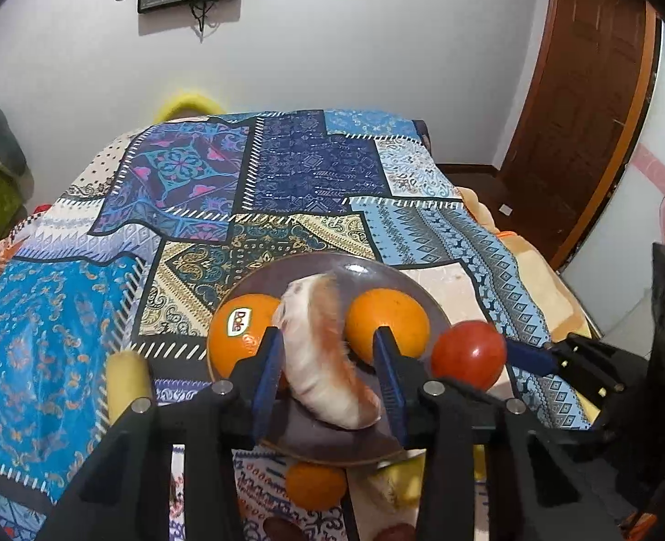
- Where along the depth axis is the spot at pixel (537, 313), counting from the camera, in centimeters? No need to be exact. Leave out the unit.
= 26
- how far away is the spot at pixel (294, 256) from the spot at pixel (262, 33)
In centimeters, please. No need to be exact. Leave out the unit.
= 109
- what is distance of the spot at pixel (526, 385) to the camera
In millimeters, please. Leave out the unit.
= 203
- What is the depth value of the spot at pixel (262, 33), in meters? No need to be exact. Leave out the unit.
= 0.79
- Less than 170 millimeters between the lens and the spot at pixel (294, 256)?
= Nope
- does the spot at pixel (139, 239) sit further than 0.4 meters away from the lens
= Nope
